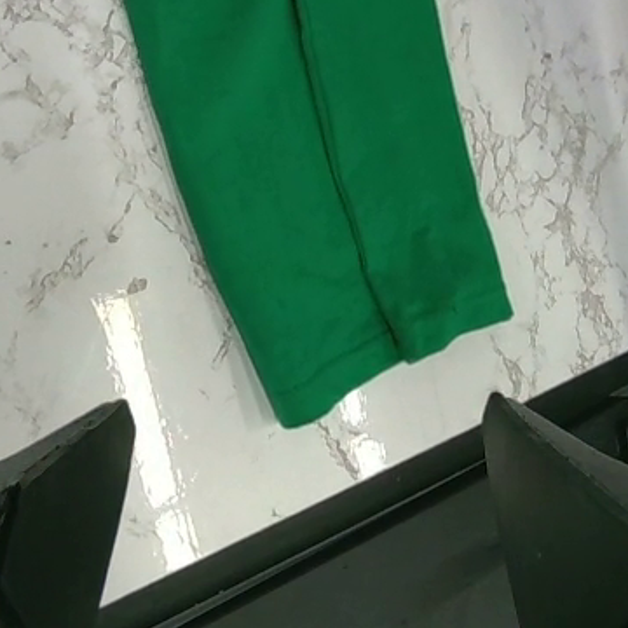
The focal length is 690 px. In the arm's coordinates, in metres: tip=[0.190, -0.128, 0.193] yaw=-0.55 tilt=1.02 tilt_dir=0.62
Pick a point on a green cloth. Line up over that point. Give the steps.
Green cloth: at (285, 16)
Where the gripper would land: (86, 375)
Gap right in the picture ≈ 0.095 m
Gap up in the picture ≈ 0.182 m
Picture right, in the arm's axes = (cos(yaw), sin(yaw)) = (cos(-0.55), sin(-0.55)) = (0.853, -0.523)
Picture up, in the arm's axes = (-sin(yaw), cos(yaw)) = (0.523, 0.853)
Move = gap right * picture right + gap up * picture up = 0.095 * (0.853, -0.523) + 0.182 * (0.523, 0.853) = (0.176, 0.106) m
Target = tip + move = (0.190, -0.128) + (0.176, 0.106) = (0.366, -0.022) m
Distance to move = sqrt(0.176^2 + 0.106^2) = 0.205 m
Lined up to begin with (within 0.02 m)? 0.205 >= 0.02, so no
